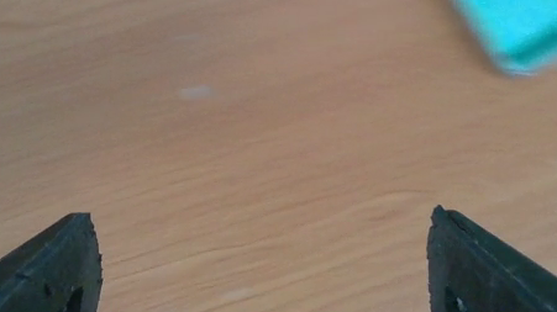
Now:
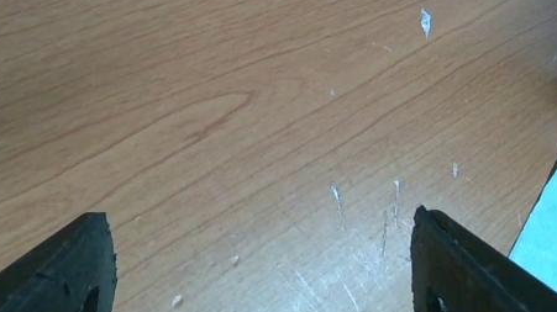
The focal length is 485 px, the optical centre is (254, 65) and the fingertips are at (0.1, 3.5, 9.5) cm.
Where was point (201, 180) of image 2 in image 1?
[383, 253]
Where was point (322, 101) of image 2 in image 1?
[493, 205]
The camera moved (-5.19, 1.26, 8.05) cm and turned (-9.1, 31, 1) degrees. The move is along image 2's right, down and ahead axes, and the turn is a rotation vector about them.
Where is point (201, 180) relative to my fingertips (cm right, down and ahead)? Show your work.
Match in image 1: (383, 253)
Lens distortion: small
Corrected for the turn = (383, 253) rotated by (9.1, -31, -1) degrees = (116, 168)
Parallax in x = 116 − 201 = -85 px
Pixels from centre = 116 − 254 = -138 px
Depth = (focal length × move right − pixels from centre × move ahead) ÷ parallax = (485 × (-5.19) − (-138) × 8.05) ÷ (-85) = (-2517.15 − (-1110.9)) ÷ (-85) = -1406.25 ÷ (-85) = 16.5 cm
Right of the camera = (x − centre x) × depth ÷ focal length = (201 − 254) × 16.5 ÷ 485 = -1.8 cm
Down from the camera = (y − centre y) × depth ÷ focal length = (180 − 65) × 16.5 ÷ 485 = 3.9 cm
Offset = (right, down, depth) − fingertips = (-1.8, 3.9, 16.5) − (0.1, 3.5, 9.5) = (-1.9, 0.4, 7.0) cm
Would the fingertips close on that exact spot? no
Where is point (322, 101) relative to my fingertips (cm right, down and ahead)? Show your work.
Match in image 1: (493, 205)
Lens distortion: small
Corrected for the turn = (493, 205) rotated by (9.1, -31, -1) degrees = (212, 112)
Parallax in x = 212 − 322 = -110 px
Pixels from centre = 212 − 254 = -42 px
Depth = (focal length × move right − pixels from centre × move ahead) ÷ parallax = (485 × (-5.19) − (-42) × 8.05) ÷ (-110) = (-2517.15 − (-338.1)) ÷ (-110) = -2179.05 ÷ (-110) = 19.8 cm
Right of the camera = (x − centre x) × depth ÷ focal length = (322 − 254) × 19.8 ÷ 485 = 2.8 cm
Down from the camera = (y − centre y) × depth ÷ focal length = (101 − 65) × 19.8 ÷ 485 = 1.5 cm
Offset = (right, down, depth) − fingertips = (2.8, 1.5, 19.8) − (0.1, 3.5, 9.5) = (2.7, -2.0, 10.3) cm
Would the fingertips close on that exact spot? no
